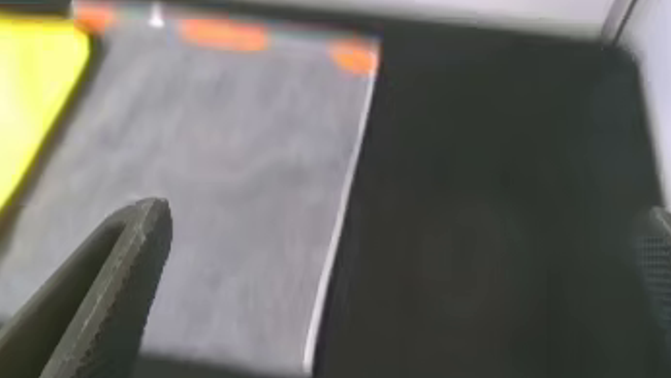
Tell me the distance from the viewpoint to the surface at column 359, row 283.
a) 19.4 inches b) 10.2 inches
a)
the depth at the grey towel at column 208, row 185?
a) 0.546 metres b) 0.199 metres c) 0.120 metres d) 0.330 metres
a)
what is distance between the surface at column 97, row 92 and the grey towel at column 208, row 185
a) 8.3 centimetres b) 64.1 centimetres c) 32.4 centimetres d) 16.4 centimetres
d)
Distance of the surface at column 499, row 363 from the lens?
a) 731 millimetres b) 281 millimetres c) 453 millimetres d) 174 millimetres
c)
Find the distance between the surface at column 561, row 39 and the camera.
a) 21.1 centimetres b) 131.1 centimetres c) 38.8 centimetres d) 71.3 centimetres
d)
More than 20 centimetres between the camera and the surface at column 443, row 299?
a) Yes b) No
a)
